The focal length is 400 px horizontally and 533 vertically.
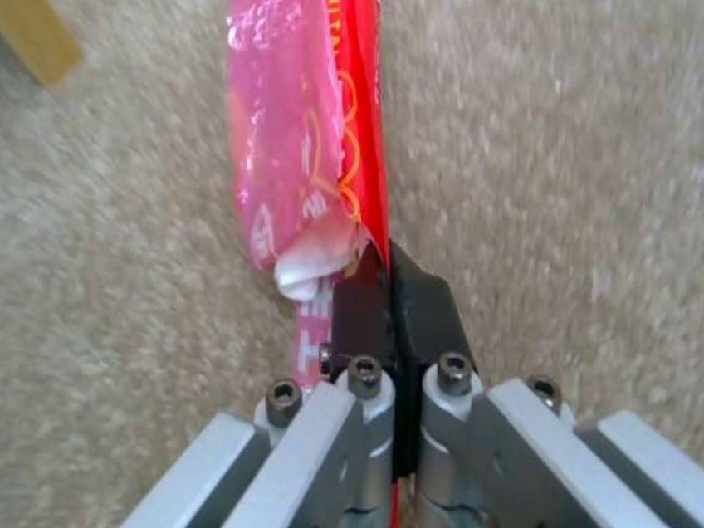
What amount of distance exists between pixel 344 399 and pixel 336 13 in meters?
0.085

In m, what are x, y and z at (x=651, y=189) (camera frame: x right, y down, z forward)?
(0.105, -0.020, 0.142)

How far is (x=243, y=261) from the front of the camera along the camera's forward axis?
6.07 inches

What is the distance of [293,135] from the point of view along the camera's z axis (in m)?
0.124

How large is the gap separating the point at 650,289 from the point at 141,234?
18.8 cm

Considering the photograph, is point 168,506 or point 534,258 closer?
point 168,506

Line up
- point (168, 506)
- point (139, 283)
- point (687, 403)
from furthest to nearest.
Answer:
point (139, 283) → point (687, 403) → point (168, 506)

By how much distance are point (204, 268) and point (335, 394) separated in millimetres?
94

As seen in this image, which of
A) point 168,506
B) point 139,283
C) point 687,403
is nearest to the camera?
point 168,506

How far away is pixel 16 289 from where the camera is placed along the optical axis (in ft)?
0.540

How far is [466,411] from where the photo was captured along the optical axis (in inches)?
3.40

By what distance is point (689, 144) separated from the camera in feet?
0.479

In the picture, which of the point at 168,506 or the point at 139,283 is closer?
the point at 168,506

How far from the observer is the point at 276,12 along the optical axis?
0.130 metres

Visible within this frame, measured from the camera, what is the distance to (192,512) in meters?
0.061

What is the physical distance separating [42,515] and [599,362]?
0.592 feet

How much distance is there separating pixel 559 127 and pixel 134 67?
0.680ft

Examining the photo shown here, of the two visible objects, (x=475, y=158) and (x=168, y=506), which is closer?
(x=168, y=506)

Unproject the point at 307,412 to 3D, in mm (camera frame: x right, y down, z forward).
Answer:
(-9, 21, 77)

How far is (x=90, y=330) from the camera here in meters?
0.152

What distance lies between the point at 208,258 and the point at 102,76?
119 millimetres

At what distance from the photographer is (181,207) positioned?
0.169 metres

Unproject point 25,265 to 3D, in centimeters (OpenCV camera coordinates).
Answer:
(-14.0, 0.0, 16.9)
